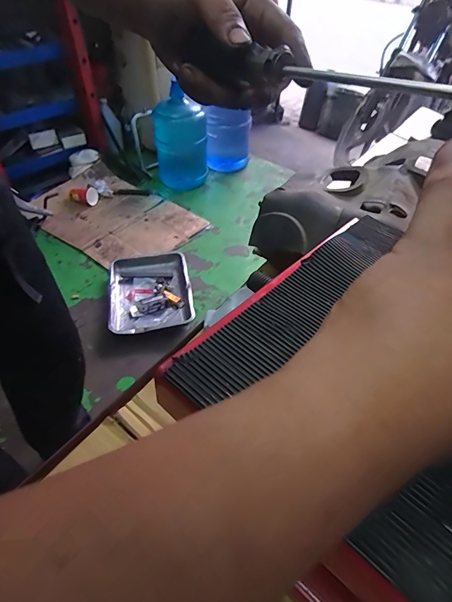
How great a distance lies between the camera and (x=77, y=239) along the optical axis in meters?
1.60

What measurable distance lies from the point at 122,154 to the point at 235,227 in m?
0.83

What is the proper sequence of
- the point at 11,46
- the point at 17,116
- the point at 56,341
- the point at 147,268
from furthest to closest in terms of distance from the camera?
the point at 17,116 > the point at 11,46 > the point at 147,268 > the point at 56,341

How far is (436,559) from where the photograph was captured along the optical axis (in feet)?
0.45

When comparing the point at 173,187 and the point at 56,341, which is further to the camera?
the point at 173,187

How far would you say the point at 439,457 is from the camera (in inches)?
4.96

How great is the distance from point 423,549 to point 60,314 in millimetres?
635

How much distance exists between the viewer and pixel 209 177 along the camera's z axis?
198.3cm

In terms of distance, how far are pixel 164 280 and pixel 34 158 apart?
3.649ft

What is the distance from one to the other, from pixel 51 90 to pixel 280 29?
2.10 meters

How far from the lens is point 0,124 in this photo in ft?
6.07

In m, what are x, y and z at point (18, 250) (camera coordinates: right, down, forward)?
(-0.314, -0.076, 0.550)

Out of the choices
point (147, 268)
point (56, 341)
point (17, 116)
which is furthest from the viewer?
point (17, 116)

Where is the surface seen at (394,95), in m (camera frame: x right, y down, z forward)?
(0.765, -0.934, 1.653)

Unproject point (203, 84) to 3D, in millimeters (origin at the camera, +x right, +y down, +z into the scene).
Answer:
(-18, -172, 288)

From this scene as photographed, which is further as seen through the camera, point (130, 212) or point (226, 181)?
point (226, 181)

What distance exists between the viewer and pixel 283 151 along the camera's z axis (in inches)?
100.57

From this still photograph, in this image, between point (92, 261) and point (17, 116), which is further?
point (17, 116)

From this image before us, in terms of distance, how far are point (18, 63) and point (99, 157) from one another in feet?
1.73

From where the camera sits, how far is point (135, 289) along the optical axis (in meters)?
1.36

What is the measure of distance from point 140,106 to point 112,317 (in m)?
1.28

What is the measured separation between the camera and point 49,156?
6.267ft

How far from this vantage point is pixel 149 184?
198.6 cm
